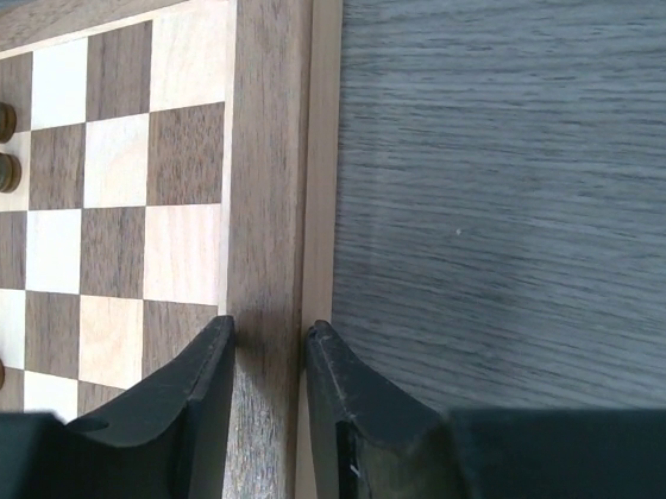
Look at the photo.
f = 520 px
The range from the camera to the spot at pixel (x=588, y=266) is 13cm.
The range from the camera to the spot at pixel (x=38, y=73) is 18cm.
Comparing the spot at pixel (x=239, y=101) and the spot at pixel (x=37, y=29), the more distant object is the spot at pixel (x=37, y=29).
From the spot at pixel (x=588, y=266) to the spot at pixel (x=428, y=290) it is 4cm.
